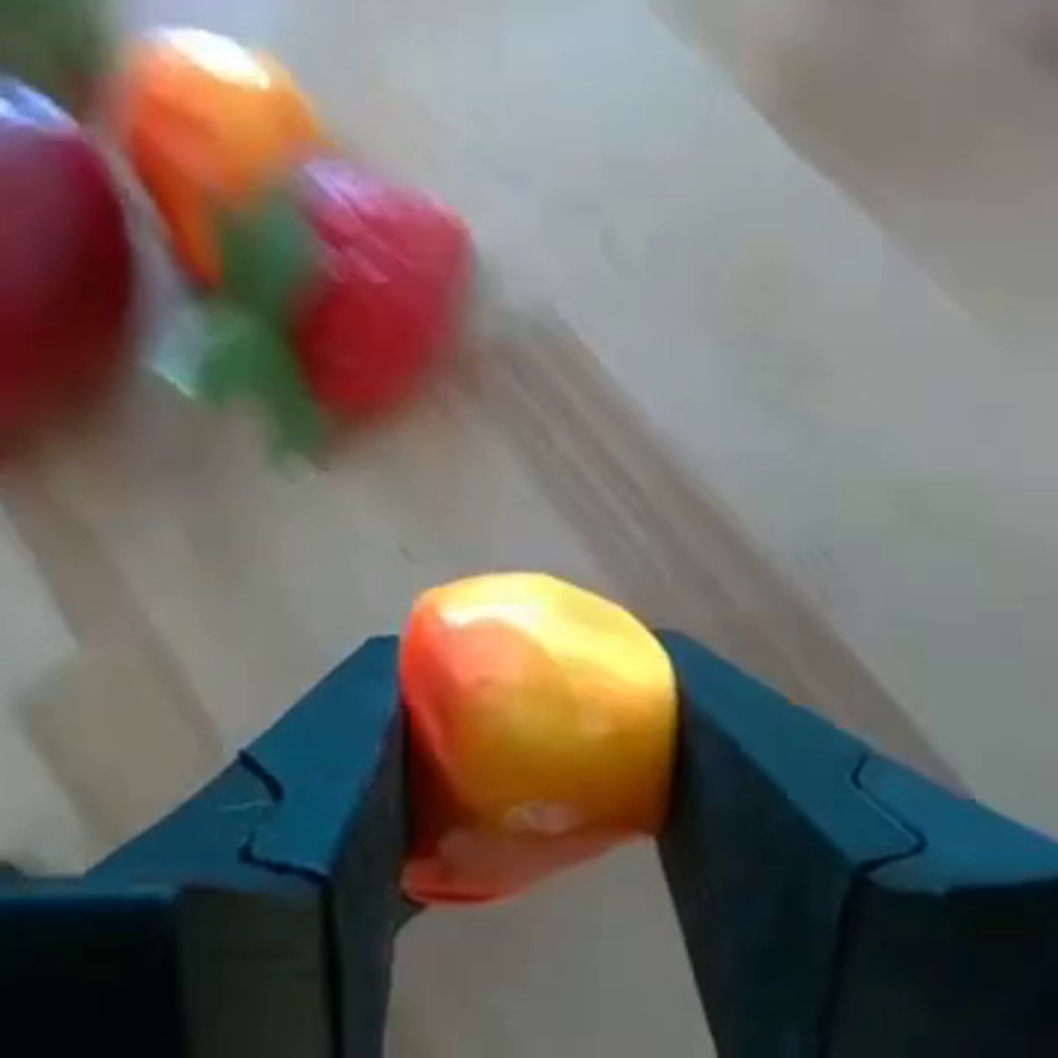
(1) To guide a person at the camera from the strawberry seen at <374, 292> to the small orange-yellow fruit seen at <533, 706>, do I say go left or right? Answer in JSON.
Solution: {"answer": "right"}
(2) Which way, right or left, should the view swing so the shot moves off the strawberry seen at <374, 292> and onto the small orange-yellow fruit seen at <533, 706>? Answer in JSON.
Solution: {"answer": "right"}
(3) Does a band rising from the image's bottom edge touch the strawberry seen at <374, 292> before it touches the small orange-yellow fruit seen at <533, 706>? Answer in JSON.
Solution: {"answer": "no"}
